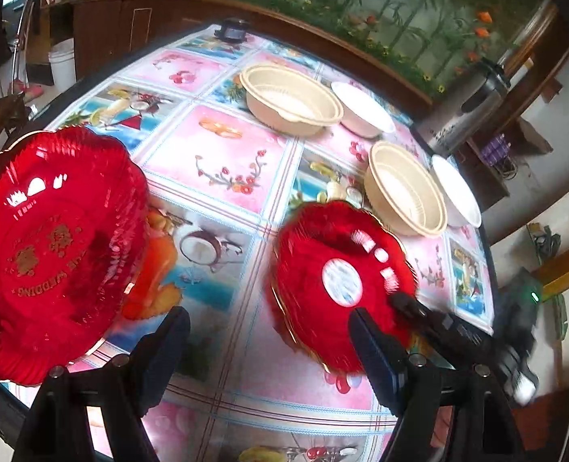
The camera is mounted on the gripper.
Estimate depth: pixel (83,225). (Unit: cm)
Approximately 15 cm

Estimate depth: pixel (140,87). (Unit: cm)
Approximately 25 cm

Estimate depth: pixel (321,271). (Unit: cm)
Approximately 21 cm

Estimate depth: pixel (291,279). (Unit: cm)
Approximately 20 cm

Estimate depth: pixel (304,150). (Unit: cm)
Approximately 30 cm

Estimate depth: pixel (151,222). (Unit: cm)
Approximately 18 cm

